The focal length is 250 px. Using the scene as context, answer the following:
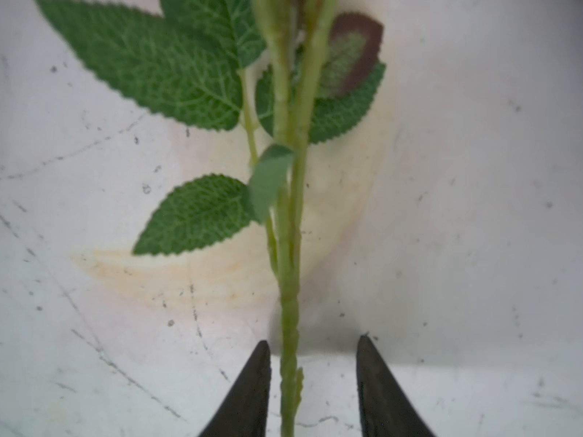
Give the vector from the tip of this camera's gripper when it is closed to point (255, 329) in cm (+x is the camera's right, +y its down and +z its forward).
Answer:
(-2.3, -0.7, 0.7)

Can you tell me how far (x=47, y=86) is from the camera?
9.6 centimetres

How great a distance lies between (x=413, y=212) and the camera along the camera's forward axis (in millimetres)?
83

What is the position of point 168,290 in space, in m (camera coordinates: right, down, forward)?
(-0.050, 0.027, 0.106)

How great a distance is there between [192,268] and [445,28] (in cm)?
11.7

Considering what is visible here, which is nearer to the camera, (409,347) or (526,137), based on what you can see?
(526,137)

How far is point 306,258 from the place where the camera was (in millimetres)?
93

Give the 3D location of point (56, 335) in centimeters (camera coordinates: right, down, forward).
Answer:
(-10.5, 4.9, 12.0)

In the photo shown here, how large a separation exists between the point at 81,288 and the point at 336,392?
4.58 inches

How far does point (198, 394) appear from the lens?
11.4 centimetres

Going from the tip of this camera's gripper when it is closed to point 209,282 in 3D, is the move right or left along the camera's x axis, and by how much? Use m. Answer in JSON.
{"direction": "left", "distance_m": 0.041}

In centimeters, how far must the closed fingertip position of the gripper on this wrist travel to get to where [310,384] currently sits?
1.8

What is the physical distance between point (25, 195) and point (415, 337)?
0.164 meters

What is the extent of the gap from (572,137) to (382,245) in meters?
0.066

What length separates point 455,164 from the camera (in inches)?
3.04

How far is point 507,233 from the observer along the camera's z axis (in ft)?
0.258

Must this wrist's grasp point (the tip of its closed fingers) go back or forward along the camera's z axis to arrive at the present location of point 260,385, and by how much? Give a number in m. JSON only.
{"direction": "back", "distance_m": 0.018}

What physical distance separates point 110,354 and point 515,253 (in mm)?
169

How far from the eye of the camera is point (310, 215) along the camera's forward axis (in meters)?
0.089

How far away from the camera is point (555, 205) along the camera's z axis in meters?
0.074

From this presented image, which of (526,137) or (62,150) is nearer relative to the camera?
(526,137)

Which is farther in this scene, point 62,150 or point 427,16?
point 62,150

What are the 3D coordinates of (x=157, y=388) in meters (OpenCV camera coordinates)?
(-0.060, 0.072, 0.117)

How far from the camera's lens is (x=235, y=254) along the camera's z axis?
0.097 m
